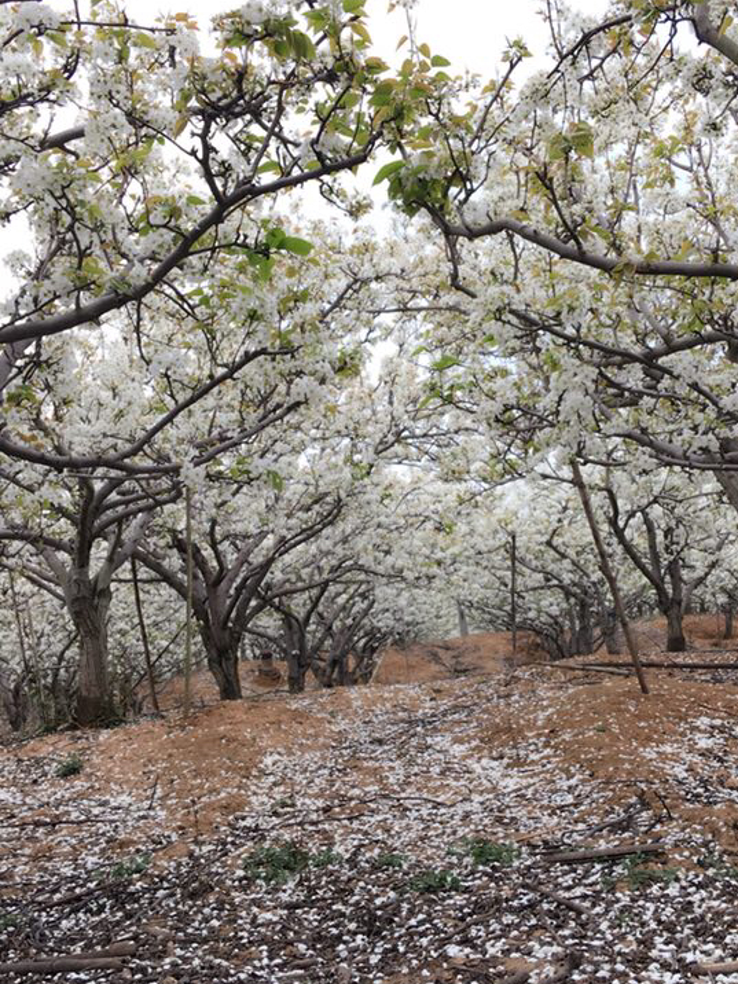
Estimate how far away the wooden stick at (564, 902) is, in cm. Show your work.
Opposite edges: (539, 889), (589, 914)
Real size: about 30.7 cm
Size in pixels = sqrt((589 - 539)^2 + (914 - 889)^2) = 56 px
Focal length: about 800 px
Depth = focal length * real size / size in pixels = 800 * 30.7 / 56 = 438.6 cm
